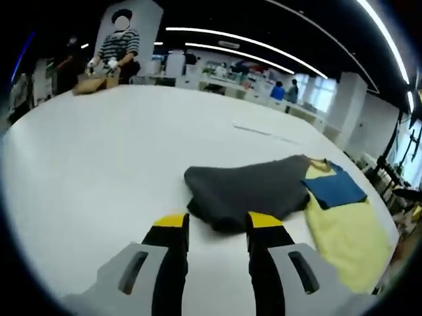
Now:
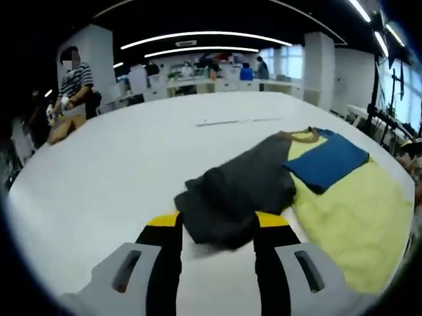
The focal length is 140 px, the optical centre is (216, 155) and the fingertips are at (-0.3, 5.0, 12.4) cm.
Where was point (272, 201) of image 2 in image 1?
[290, 203]
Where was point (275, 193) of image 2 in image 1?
[294, 197]
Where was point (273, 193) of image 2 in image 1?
[292, 197]
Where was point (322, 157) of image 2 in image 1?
[331, 185]
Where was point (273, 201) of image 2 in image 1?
[291, 203]
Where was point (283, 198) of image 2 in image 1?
[300, 203]
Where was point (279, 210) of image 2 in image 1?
[291, 211]
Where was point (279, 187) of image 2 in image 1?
[298, 194]
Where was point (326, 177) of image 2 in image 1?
[331, 199]
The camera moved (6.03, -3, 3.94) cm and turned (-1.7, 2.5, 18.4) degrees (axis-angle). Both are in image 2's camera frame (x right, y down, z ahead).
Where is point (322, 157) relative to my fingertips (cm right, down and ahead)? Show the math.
In image 1: (331, 185)
Lens distortion: too large to triangulate
Estimated depth ≈ 23.3 cm
Right of the camera ≈ 22.2 cm
Down from the camera ≈ 0.5 cm
Offset = (right, down, depth) - fingertips = (22.2, 0.5, 23.3) - (-0.3, 5.0, 12.4) = (22.5, -4.5, 10.9) cm
Would closing now pinch that exact spot? no
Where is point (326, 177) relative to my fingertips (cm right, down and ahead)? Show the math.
In image 1: (331, 199)
Lens distortion: too large to triangulate
Estimated depth ≈ 18.6 cm
Right of the camera ≈ 19.1 cm
Down from the camera ≈ 3.9 cm
Offset = (right, down, depth) - fingertips = (19.1, 3.9, 18.6) - (-0.3, 5.0, 12.4) = (19.4, -1.1, 6.2) cm
Would closing now pinch that exact spot? no
